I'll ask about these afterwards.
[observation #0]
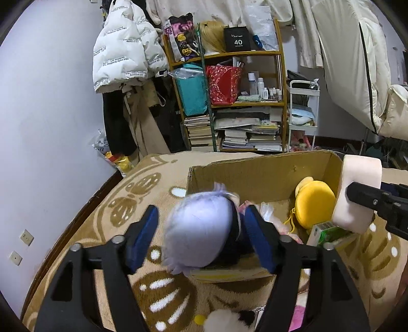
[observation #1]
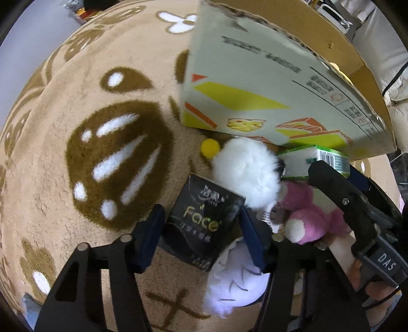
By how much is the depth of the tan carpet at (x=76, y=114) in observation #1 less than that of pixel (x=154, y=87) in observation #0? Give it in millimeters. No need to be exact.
824 mm.
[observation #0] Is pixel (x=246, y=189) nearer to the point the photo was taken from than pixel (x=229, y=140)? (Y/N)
Y.
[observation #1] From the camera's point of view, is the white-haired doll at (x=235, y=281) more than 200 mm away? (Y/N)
N.
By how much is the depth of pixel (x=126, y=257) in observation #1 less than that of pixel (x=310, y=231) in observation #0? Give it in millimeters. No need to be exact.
127 mm.
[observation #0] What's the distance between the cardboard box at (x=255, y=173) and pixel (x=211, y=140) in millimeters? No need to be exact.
820 mm.
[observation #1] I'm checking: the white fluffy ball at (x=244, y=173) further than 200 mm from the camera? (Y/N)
N.
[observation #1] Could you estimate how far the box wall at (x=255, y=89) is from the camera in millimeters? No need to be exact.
70 mm.
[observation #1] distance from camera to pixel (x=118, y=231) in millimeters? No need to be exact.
115 mm.
